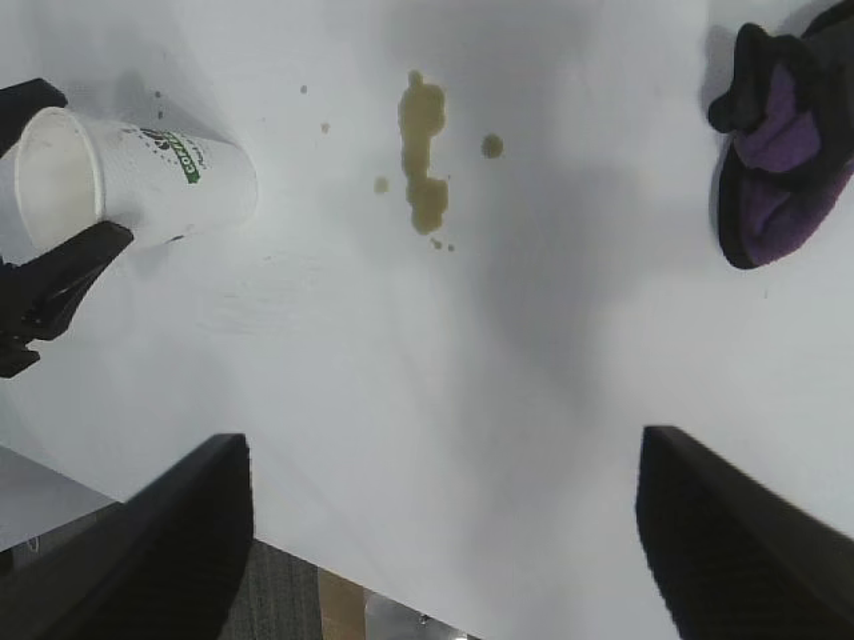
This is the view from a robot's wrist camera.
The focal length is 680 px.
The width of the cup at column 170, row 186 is 6.5 centimetres.
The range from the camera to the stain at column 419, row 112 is 36.6 centimetres.
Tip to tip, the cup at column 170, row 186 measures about 13.6 centimetres.
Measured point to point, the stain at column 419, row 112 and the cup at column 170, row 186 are 14.5 centimetres apart.
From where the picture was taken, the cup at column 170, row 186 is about 38.4 centimetres away.
